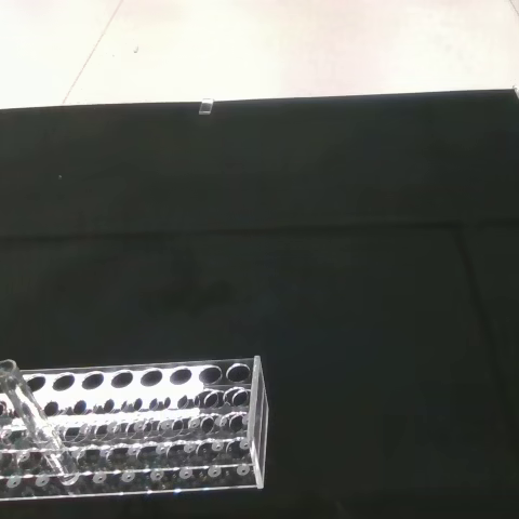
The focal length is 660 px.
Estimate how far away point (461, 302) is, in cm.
70.6
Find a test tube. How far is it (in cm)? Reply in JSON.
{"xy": [29, 424], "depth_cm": 49.7}
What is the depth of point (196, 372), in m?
0.550
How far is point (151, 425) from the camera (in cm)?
53.3
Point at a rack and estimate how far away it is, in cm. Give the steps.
Location: (141, 422)
Edges: (132, 366), (134, 495)
Size in the image = sqrt((134 - 132)**2 + (495 - 366)**2) = 129 px
Real size ~ 10.4 cm
Distance = focal length * real size / size in the image = 660 * 10.4 / 129 = 53.2 cm
